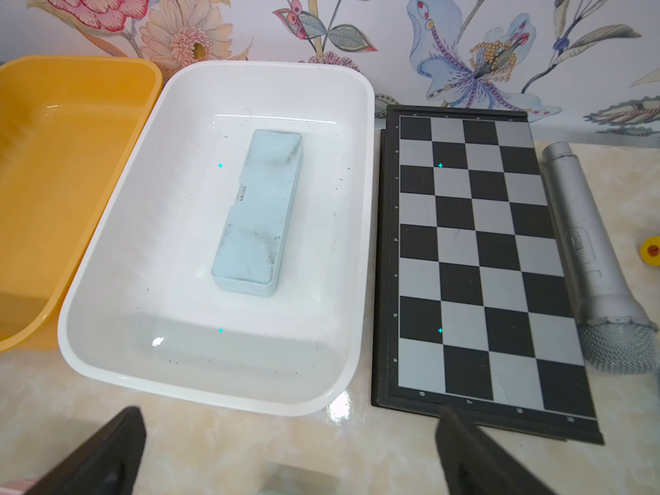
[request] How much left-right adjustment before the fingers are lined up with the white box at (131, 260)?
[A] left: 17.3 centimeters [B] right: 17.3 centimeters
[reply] [A] left: 17.3 centimeters
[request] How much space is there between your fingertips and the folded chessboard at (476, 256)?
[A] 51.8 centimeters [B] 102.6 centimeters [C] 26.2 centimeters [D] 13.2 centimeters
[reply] [C] 26.2 centimeters
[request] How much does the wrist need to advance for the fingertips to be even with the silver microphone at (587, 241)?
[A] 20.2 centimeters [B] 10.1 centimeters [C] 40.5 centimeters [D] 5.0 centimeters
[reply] [A] 20.2 centimeters
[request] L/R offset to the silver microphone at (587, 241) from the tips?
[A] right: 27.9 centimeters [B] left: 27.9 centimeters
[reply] [A] right: 27.9 centimeters
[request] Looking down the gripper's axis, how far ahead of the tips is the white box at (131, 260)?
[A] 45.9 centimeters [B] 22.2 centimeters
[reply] [B] 22.2 centimeters
